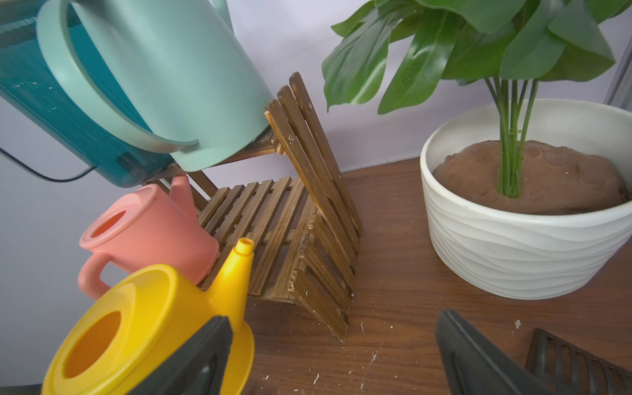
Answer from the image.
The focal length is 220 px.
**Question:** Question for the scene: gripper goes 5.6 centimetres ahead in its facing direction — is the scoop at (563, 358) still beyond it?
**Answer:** Yes.

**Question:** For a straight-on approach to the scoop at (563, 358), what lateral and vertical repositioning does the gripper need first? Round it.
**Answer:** Move the gripper 25 centimetres to the right and 16 centimetres down.

